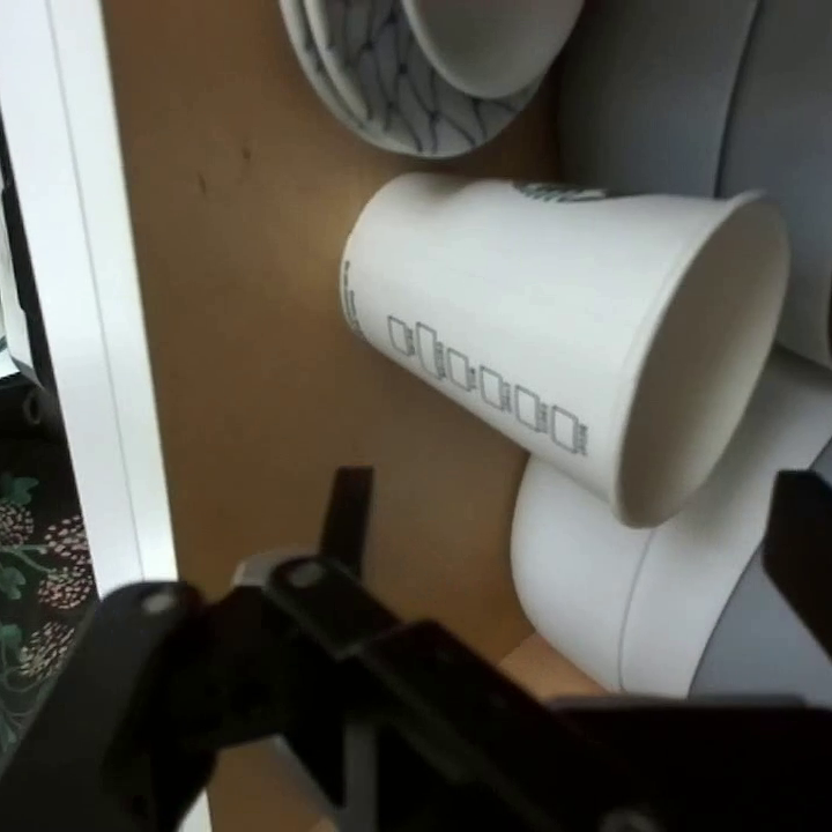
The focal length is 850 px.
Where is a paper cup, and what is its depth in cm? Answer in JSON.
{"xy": [576, 304], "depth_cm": 17.4}
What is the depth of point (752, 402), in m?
0.284
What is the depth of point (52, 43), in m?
0.170
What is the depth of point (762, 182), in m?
0.214
